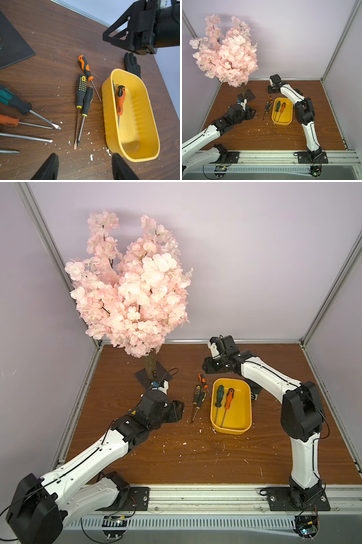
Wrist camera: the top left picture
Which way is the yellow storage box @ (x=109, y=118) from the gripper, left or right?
right
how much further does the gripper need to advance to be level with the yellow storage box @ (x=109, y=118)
161 mm
